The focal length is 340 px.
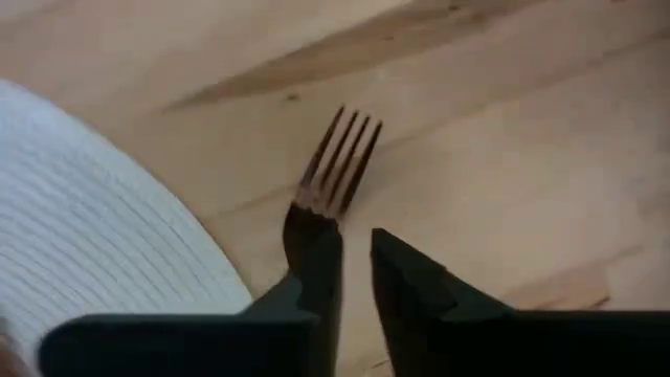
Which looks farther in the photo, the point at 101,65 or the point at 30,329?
the point at 30,329

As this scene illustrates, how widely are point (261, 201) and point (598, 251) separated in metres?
0.150

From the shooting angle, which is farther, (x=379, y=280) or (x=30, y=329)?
(x=30, y=329)

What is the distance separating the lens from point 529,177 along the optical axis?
14.2 cm

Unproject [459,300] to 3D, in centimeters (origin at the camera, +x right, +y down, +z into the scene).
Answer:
(2.3, 2.1, 6.2)

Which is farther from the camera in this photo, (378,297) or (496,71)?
(496,71)

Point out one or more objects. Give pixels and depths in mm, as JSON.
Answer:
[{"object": "tines", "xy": [340, 157], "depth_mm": 136}]

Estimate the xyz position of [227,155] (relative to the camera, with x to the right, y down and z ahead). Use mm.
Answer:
(-42, -12, 134)

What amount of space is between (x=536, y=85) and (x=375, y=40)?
0.218ft

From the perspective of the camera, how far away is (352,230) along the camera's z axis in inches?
5.64

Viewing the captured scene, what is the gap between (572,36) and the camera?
0.130 m

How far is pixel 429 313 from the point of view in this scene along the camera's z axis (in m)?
0.060

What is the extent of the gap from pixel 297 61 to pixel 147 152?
0.068 meters

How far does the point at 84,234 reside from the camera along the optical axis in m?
0.138

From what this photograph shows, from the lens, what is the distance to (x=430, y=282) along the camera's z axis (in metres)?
0.070

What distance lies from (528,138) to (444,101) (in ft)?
0.128

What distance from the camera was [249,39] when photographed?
0.408 ft

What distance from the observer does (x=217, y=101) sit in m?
0.129
